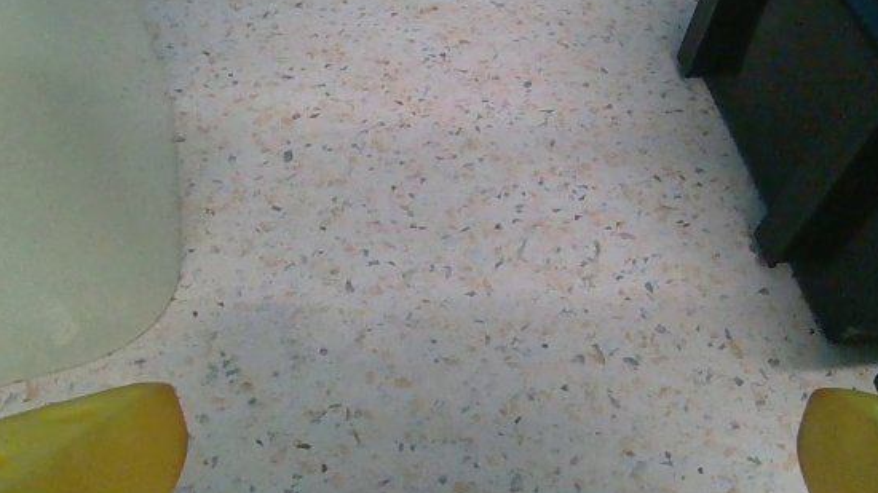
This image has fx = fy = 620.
The z-distance from the camera to the black bin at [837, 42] is 16.8 centimeters.
Relative to where the gripper currently aims, the black bin lies 9.4 centimeters right and 3.3 centimeters up.
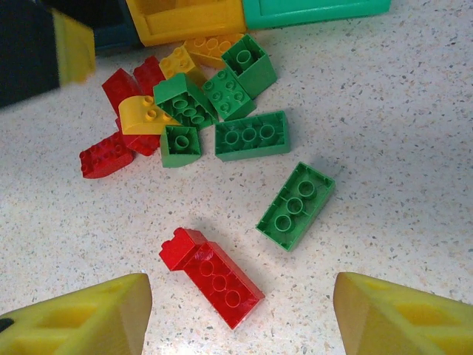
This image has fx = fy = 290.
The z-distance from the camera to the long red plastic brick at [232, 293] is 22.5 centimeters.
Relative to where the gripper currently aims, the long red plastic brick at [232, 293] lies 0.6 centimeters left and 10.7 centimeters down.
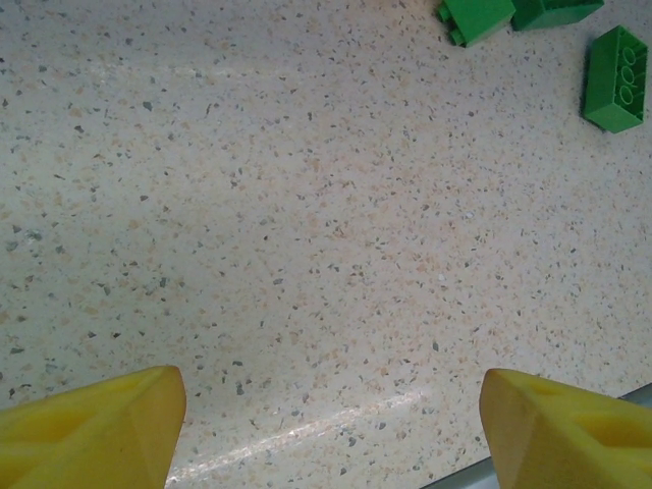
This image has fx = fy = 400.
The z-distance from the camera to the small green brick at [614, 97] is 26.2 centimeters.
Relative to where the gripper currently aims, the small green brick at [614, 97] lies 18.8 centimeters right and 4.1 centimeters up.
